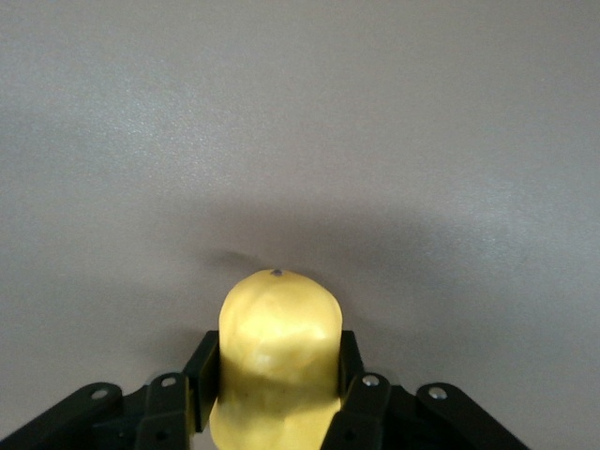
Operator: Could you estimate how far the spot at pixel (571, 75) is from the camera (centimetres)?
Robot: 17.1 cm, roughly.
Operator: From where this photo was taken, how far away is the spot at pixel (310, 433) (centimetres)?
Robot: Roughly 13.0 cm from the viewpoint.
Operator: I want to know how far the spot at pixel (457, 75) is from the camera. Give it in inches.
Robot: Estimated at 6.5 in.
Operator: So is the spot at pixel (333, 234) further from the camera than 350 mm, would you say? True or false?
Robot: false
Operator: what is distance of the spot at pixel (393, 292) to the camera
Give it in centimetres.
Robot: 17.4 cm or so.
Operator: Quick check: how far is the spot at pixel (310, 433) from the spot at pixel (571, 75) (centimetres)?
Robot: My estimate is 19.6 cm.
